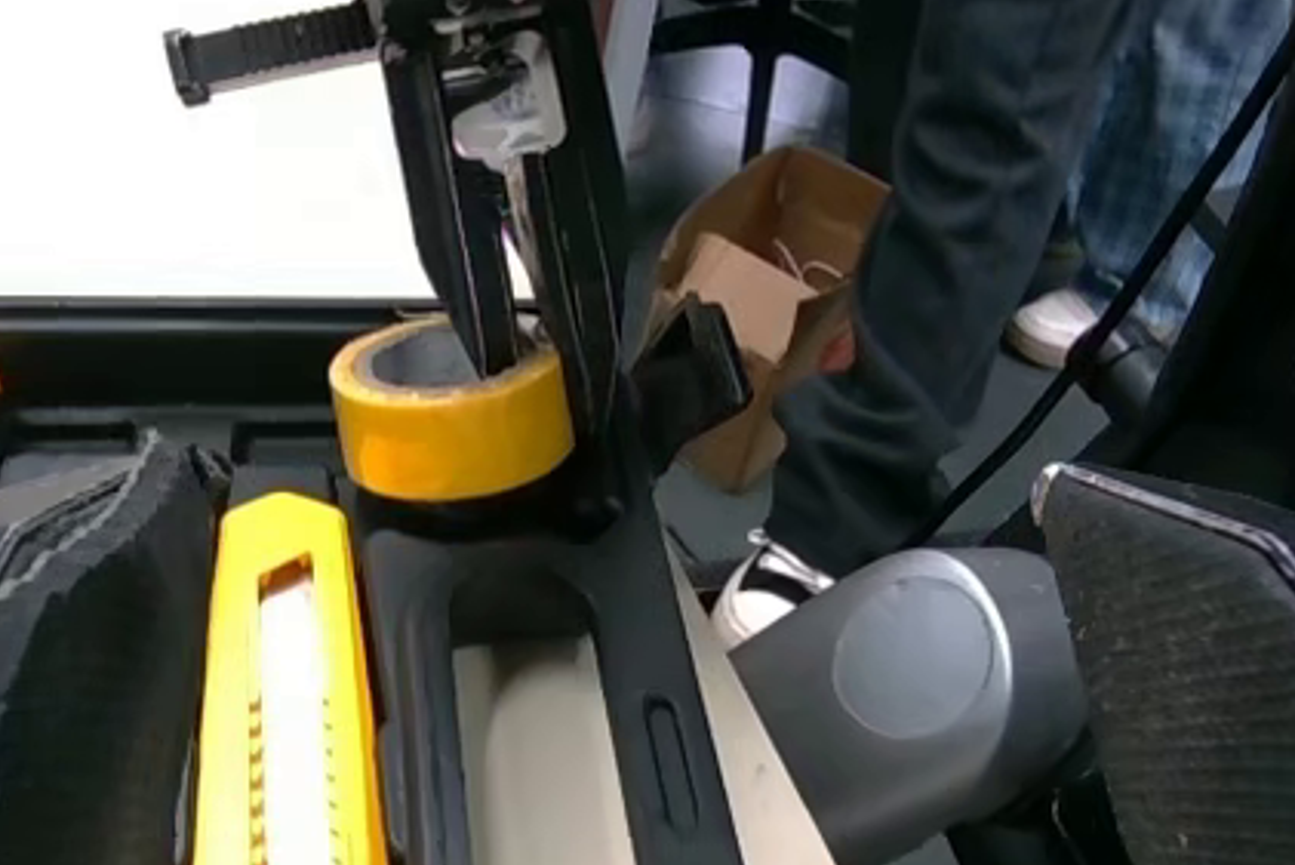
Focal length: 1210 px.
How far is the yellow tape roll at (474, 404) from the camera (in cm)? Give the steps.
Real size: about 4.3 cm
Edges: (341, 429), (565, 387)
Size in pixels = sqrt((565 - 341)^2 + (429 - 387)^2) = 228 px
Distance from the camera = focal length * real size / size in pixels = 1210 * 4.3 / 228 = 22.8 cm
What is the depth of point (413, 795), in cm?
20.3
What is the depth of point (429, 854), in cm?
19.5
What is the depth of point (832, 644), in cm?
41.8
